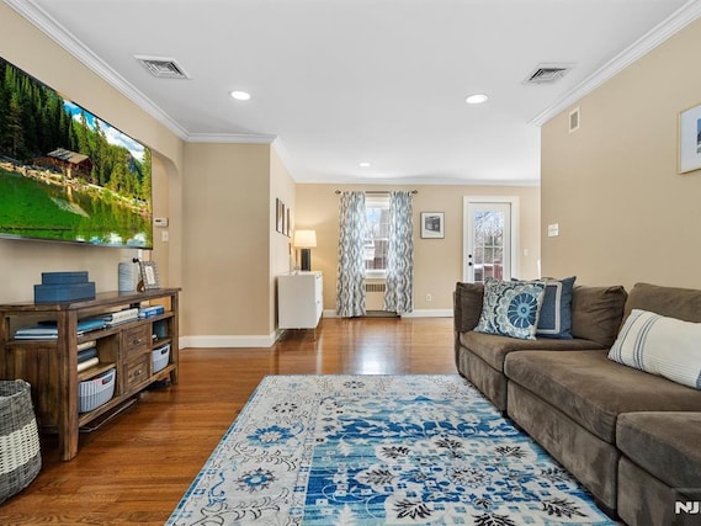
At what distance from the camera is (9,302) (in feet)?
6.43

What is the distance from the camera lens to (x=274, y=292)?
4.38 metres

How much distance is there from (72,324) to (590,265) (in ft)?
11.7

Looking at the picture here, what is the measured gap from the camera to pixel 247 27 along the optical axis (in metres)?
2.18

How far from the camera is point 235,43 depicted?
2336mm

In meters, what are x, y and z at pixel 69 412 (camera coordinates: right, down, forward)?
(-1.42, 0.76, 1.80)

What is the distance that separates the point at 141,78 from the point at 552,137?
369 centimetres

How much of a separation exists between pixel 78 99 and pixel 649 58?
3.88 m

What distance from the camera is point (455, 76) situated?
2.71 m

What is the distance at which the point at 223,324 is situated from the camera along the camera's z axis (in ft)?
13.6

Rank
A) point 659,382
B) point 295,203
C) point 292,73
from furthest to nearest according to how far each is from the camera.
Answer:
point 295,203 → point 292,73 → point 659,382

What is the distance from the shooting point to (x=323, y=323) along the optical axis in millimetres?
5785

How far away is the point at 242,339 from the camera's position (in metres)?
4.15

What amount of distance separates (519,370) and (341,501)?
1.23m

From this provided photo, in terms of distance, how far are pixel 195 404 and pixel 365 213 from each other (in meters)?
4.52

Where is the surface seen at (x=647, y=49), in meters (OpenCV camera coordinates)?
(1.95, -1.40, 2.28)

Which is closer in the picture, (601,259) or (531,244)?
(601,259)

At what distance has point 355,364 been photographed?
347 cm

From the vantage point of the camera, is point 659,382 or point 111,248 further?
point 111,248

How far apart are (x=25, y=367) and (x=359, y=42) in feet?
8.70

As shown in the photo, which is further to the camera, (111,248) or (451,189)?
(451,189)

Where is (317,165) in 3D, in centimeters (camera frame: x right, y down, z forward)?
(-51, -150, 541)

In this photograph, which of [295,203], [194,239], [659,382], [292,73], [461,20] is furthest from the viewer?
[295,203]
